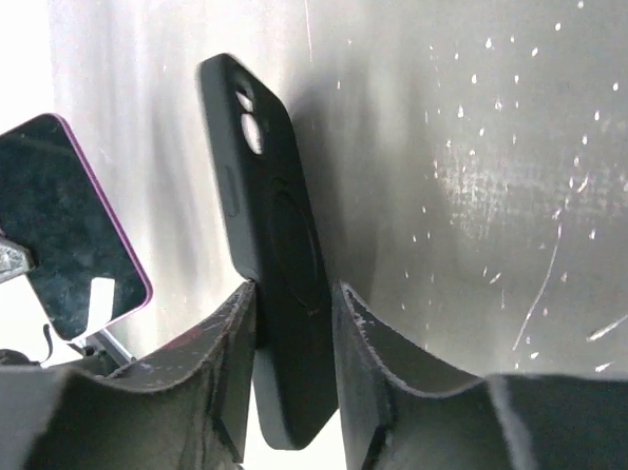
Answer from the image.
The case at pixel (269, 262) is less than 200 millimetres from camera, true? Yep.
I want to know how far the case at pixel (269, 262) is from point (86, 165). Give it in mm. 188 millimetres.
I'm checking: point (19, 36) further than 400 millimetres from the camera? Yep.
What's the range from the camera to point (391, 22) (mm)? 167 millimetres.
